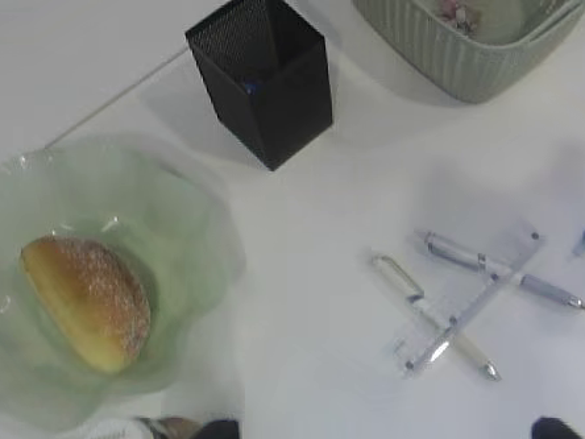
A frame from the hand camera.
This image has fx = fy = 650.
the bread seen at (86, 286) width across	2.4 in
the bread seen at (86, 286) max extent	4.1 in
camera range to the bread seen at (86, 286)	17.7 in
